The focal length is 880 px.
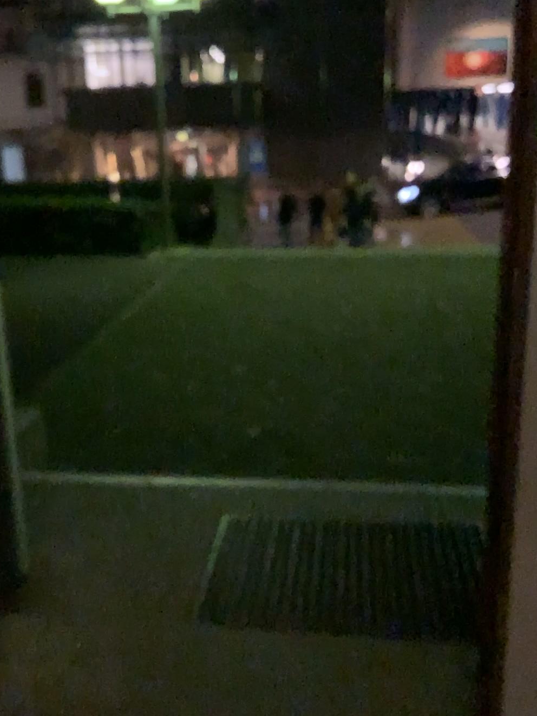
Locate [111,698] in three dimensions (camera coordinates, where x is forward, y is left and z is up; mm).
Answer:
(2258, 404, -879)

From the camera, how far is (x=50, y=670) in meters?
2.36

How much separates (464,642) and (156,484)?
1.63 meters

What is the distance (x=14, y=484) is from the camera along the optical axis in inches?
113

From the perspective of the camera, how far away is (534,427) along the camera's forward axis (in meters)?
1.73

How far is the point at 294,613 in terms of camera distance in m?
2.63

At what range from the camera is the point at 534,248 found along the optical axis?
167cm

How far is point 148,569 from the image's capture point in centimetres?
294

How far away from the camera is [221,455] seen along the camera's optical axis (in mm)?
4876

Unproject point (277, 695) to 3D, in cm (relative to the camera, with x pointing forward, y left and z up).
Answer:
(227, -2, -86)

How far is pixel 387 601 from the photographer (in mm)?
2688

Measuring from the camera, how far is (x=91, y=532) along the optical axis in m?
3.23

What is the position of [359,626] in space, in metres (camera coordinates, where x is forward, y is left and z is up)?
(2.57, -0.26, -0.77)
